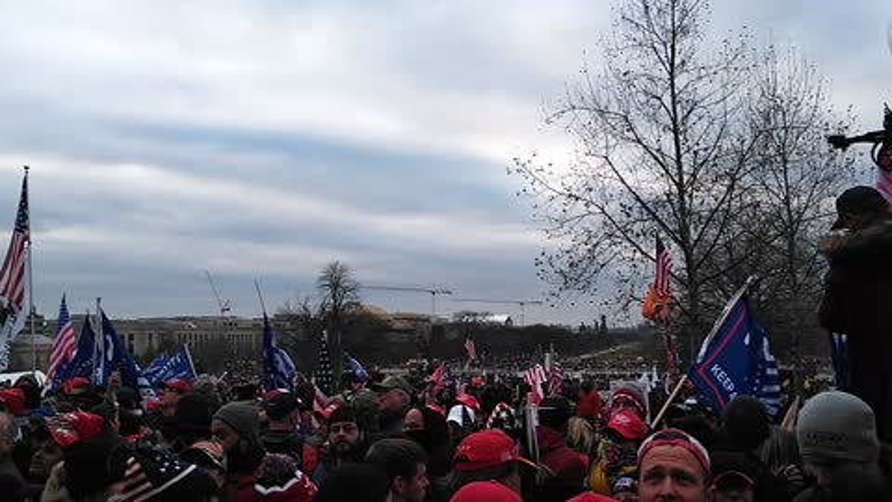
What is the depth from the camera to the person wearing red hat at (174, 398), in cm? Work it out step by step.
Edges: (188, 381), (163, 414)
True size parallel to the image plane: about 41.4 cm
Size in pixels = sqrt((188 - 163)^2 + (414 - 381)^2) = 41 px
Focal length: about 1060 px
Depth = focal length * true size / size in pixels = 1060 * 41.4 / 41 = 1070.3 cm
